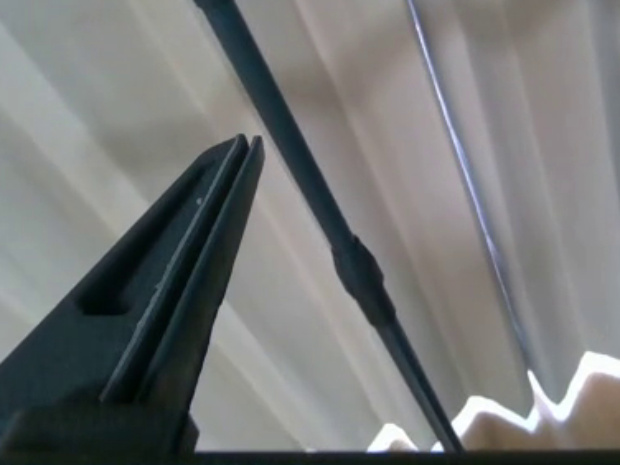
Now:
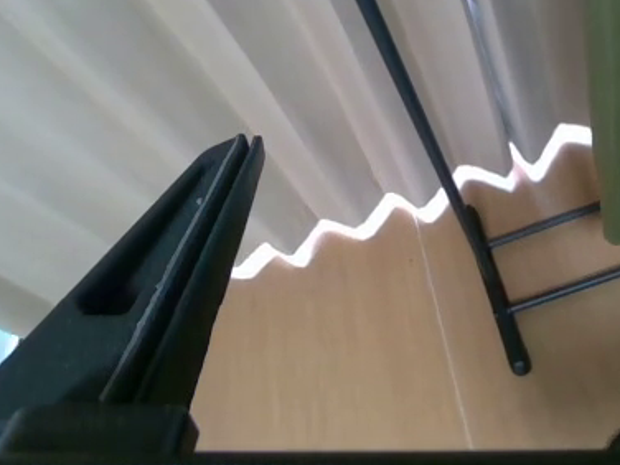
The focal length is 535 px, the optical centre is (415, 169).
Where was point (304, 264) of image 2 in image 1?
out of view
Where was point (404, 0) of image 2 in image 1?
[420, 247]
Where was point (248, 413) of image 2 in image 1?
out of view
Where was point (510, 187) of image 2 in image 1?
[531, 426]
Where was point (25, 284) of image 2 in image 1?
out of view
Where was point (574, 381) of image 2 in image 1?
out of view
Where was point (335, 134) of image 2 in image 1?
[331, 372]
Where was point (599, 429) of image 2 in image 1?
out of view
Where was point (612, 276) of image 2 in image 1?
out of view
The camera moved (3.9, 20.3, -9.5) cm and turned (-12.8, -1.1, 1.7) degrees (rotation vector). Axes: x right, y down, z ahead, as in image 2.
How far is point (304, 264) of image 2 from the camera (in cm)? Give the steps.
Match in image 1: out of view, so can't triangulate
Depth by eye ~ 123.6 cm
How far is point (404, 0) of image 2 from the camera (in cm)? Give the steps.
Match in image 1: (420, 247)
Lens distortion: small
Without the rotation = (420, 247) rotated by (12.8, 1.1, -1.7) degrees = (431, 127)
Parallax in y = 127 - 0 = 127 px
Pixels from centre = 127 - 169 = -42 px
Depth = (focal length * move down - pixels from centre * move ahead) / parallax = (535 * 20.3 - (-42) * (-9.5)) / 127 = (10860.5 - 399) / 127 = 10461.5 / 127 = 82.4 cm
